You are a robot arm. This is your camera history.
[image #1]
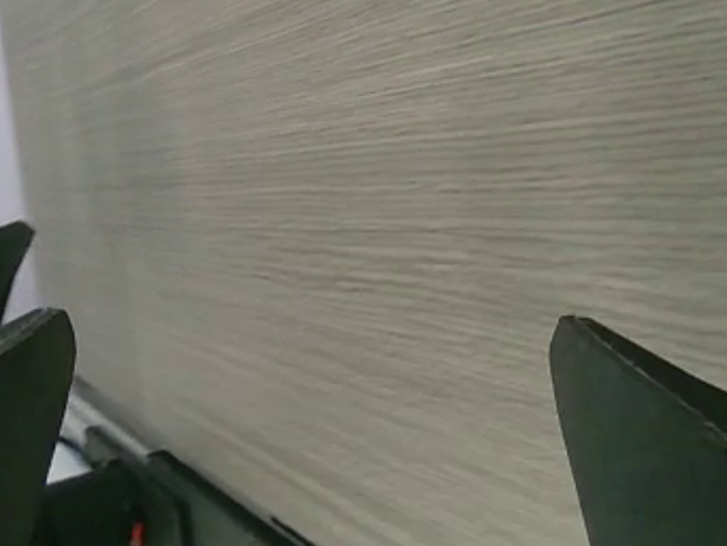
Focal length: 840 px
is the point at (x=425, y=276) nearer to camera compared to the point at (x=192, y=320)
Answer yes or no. yes
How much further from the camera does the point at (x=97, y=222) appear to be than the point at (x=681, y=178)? around 15 inches
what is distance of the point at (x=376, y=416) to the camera around 12 inches
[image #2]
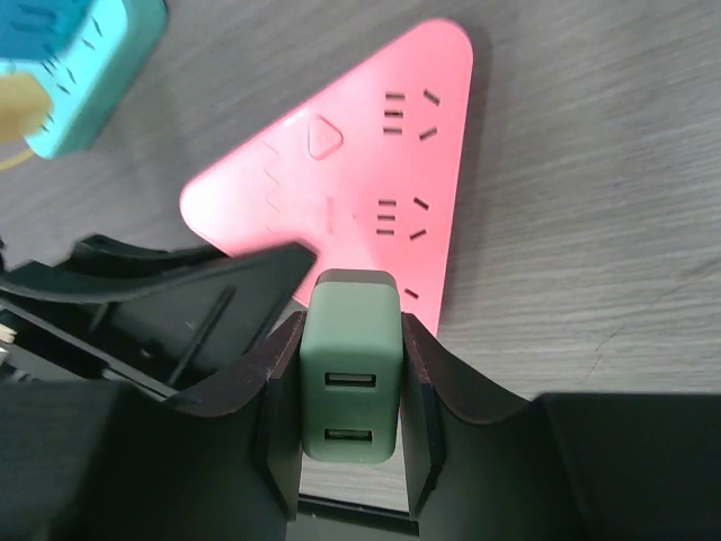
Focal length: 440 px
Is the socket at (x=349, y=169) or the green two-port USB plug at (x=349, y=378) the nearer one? the green two-port USB plug
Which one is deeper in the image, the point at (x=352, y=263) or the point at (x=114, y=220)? the point at (x=114, y=220)
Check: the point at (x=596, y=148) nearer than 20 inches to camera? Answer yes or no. yes
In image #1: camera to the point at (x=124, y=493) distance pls around 22 inches
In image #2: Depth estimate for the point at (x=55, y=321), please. around 7 inches
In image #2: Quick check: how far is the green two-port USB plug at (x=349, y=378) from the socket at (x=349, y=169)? around 4 inches
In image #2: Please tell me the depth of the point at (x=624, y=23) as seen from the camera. around 6 inches
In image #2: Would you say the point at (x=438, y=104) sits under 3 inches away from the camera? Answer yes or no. no
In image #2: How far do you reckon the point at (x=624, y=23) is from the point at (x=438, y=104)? around 3 inches
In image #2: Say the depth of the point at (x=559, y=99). around 7 inches
